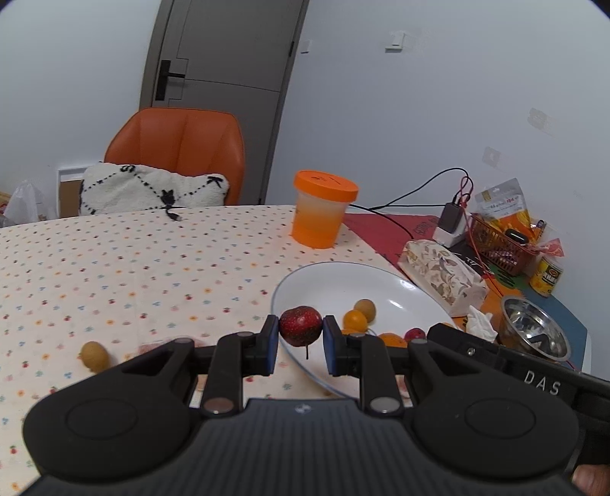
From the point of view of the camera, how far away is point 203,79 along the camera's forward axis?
1275mm

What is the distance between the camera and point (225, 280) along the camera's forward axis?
0.324 meters

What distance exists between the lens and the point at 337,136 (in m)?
1.233

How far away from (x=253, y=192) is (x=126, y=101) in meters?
1.016

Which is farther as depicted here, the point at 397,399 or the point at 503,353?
the point at 503,353

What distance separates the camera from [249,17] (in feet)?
3.847

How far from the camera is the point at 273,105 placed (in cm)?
157.5

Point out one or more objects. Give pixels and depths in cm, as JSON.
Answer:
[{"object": "patterned tissue pack", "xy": [442, 275], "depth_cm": 36.3}, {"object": "cushion", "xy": [152, 189], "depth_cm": 69.9}, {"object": "white plate", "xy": [328, 279], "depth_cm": 32.8}, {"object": "orange-lidded tub", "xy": [322, 208], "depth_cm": 41.3}, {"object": "dotted tablecloth", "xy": [133, 267], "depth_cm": 30.2}, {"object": "small dark red fruit", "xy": [300, 325], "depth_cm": 13.7}]

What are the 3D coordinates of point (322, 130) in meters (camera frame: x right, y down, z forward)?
(0.098, -0.622, 1.323)

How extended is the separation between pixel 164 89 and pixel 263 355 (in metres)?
1.601

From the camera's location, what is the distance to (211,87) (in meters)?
1.326

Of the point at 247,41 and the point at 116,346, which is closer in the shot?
the point at 116,346

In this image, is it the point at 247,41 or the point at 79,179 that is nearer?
the point at 79,179

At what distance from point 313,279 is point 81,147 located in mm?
1560

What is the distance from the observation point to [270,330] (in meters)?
0.124

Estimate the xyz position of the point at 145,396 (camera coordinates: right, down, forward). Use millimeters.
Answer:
(-39, 35, 56)

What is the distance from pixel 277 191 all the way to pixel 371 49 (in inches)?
40.35

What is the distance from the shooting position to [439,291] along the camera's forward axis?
14.26 inches
